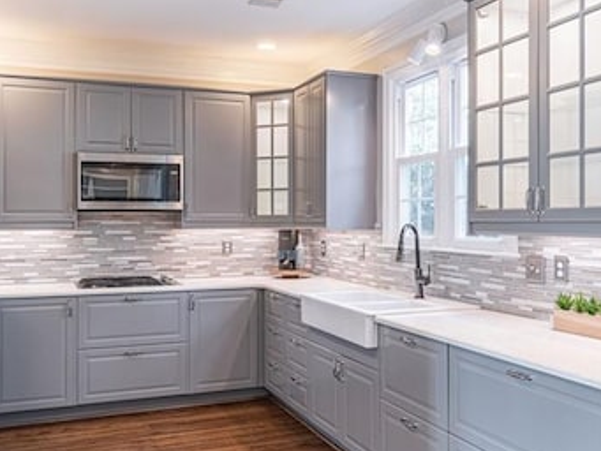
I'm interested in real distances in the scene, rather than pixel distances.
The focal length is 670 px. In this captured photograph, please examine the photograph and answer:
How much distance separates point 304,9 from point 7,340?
2840 mm

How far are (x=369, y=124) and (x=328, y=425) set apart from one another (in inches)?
81.1

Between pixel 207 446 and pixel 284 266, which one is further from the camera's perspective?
pixel 284 266

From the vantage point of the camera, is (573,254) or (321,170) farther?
(321,170)

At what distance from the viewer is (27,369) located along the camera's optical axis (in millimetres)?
4355

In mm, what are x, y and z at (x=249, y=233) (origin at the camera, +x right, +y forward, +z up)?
(-427, 5583, -68)

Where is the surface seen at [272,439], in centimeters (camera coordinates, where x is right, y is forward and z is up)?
(-17, 407, -132)

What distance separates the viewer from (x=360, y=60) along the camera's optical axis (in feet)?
15.9

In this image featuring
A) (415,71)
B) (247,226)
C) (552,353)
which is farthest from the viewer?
(247,226)

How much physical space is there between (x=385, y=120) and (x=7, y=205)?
2646 millimetres

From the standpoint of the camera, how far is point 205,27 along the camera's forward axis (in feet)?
15.1

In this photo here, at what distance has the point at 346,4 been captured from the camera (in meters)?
4.08

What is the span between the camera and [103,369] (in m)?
4.54

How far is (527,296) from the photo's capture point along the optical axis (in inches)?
124

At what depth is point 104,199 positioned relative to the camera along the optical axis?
483 centimetres

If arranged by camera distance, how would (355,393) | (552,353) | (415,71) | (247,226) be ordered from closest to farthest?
(552,353), (355,393), (415,71), (247,226)

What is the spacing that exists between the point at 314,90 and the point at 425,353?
2.46 meters

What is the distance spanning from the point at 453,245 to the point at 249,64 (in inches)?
104

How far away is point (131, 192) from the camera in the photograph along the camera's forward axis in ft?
16.1

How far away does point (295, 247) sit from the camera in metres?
5.64

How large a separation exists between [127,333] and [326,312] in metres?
1.64

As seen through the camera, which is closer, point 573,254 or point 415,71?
point 573,254

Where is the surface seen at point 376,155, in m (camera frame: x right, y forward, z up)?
(0.53, 4.63, 0.48)
